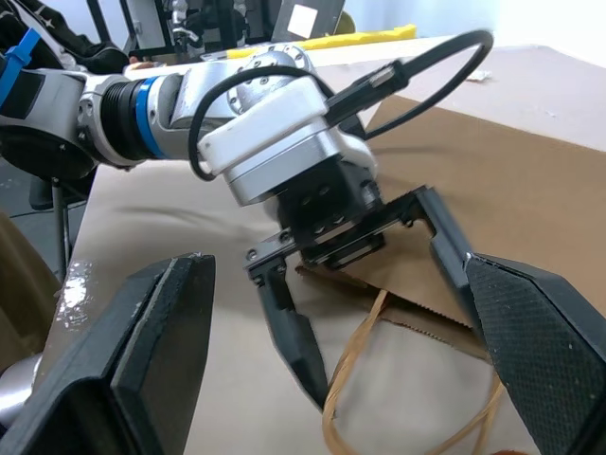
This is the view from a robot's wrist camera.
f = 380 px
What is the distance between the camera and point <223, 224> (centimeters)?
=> 31.4
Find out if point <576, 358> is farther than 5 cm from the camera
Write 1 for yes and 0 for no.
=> 1
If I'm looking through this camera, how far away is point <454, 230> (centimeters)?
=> 18.2
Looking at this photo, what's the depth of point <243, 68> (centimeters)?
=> 20.5
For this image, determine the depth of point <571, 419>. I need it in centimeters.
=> 6.3
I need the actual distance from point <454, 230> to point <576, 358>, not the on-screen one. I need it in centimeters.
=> 12.5
